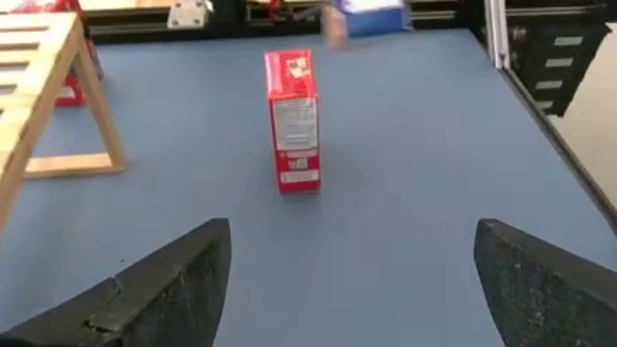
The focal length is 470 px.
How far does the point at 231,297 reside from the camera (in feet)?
1.265

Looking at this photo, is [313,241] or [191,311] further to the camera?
[313,241]

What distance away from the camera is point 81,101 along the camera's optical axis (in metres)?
0.545

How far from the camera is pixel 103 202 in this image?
0.449 meters

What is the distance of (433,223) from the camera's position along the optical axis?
0.442 metres

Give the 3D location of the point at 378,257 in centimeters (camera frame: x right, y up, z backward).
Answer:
(6.2, -7.3, -41.5)

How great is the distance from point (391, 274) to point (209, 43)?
41.6 centimetres

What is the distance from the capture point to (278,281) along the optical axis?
396mm

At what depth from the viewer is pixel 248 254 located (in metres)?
0.415

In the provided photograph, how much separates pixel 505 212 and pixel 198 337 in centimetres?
42.2

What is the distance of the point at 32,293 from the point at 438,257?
34.4 centimetres

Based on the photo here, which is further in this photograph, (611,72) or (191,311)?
(611,72)

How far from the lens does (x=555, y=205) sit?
460 millimetres

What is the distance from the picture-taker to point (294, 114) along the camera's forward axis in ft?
1.275

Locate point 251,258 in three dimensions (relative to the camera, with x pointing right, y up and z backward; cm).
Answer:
(-5.0, -7.4, -41.1)

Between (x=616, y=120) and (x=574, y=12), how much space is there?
1389 mm

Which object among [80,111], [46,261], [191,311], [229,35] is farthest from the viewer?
[229,35]

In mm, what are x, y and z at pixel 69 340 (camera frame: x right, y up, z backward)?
(-29, -20, -57)

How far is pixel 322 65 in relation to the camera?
2.022ft

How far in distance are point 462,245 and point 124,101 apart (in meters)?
0.411

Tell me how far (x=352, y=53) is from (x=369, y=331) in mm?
395

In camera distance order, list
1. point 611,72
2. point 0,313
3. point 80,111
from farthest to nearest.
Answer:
point 611,72 > point 80,111 > point 0,313

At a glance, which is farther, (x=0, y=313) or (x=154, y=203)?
(x=154, y=203)
